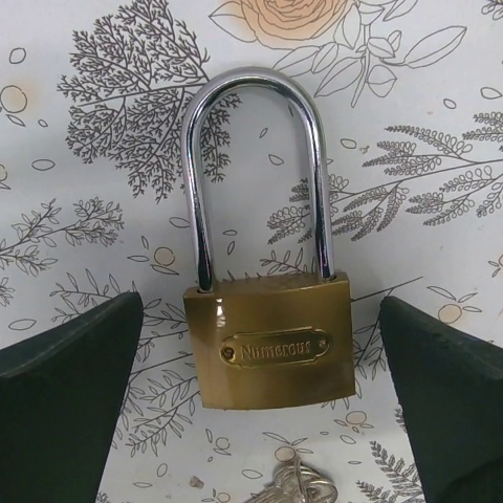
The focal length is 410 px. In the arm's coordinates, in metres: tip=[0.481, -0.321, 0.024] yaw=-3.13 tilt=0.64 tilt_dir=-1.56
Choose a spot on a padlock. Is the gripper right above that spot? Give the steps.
Padlock: at (269, 335)
Going straight down, the gripper lands at: (259, 304)
Error right in the image: about 0.004 m
Error up in the image: about -0.006 m
Image right, in the arm's axes = (cos(yaw), sin(yaw)) = (cos(-3.13), sin(-3.13)) = (-1.000, -0.012)
Image up, in the arm's axes = (-sin(yaw), cos(yaw)) = (0.012, -1.000)
Move = error right * image right + error up * image up = 0.004 * (-1.000, -0.012) + (-0.006) * (0.012, -1.000) = (-0.004, 0.006) m
Goal = tip + move = (0.481, -0.321) + (-0.004, 0.006) = (0.477, -0.315) m
Length of the move = sqrt((-0.004)^2 + 0.006^2) = 0.007 m
Lined up (within 0.02 m)? 0.007 < 0.02, so yes
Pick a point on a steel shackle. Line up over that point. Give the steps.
Steel shackle: at (248, 75)
Going straight down, the gripper lands at: (259, 304)
Error right in the image: about -0.003 m
Error up in the image: about 0.077 m
Image right, in the arm's axes = (cos(yaw), sin(yaw)) = (cos(-3.13), sin(-3.13)) = (-1.000, -0.012)
Image up, in the arm's axes = (-sin(yaw), cos(yaw)) = (0.012, -1.000)
Move = error right * image right + error up * image up = -0.003 * (-1.000, -0.012) + 0.077 * (0.012, -1.000) = (0.004, -0.077) m
Goal = tip + move = (0.481, -0.321) + (0.004, -0.077) = (0.485, -0.398) m
Length of the move = sqrt(0.004^2 + (-0.077)^2) = 0.077 m
Lined up to begin with (within 0.02 m)? 0.077 >= 0.02, so no
